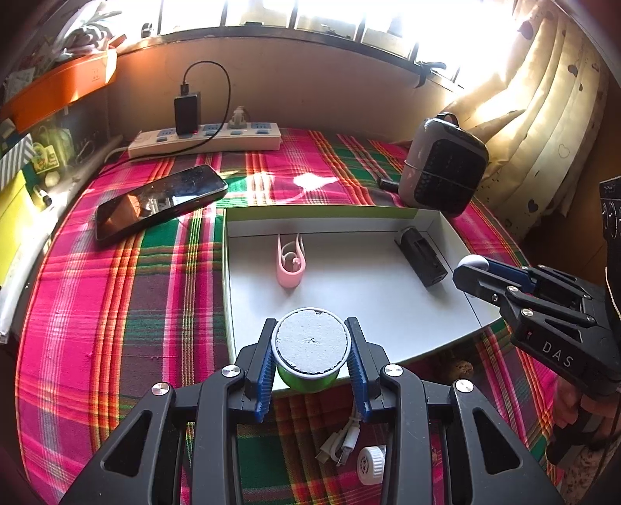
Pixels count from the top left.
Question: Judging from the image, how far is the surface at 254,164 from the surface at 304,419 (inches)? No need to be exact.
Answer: 12 in

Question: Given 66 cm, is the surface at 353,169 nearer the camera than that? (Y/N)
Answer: Y

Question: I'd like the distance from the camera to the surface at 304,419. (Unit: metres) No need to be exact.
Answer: 0.13 m

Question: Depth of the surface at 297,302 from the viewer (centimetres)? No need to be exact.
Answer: 18 cm

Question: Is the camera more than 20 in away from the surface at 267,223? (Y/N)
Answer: N

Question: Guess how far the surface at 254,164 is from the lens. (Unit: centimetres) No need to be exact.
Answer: 31 cm

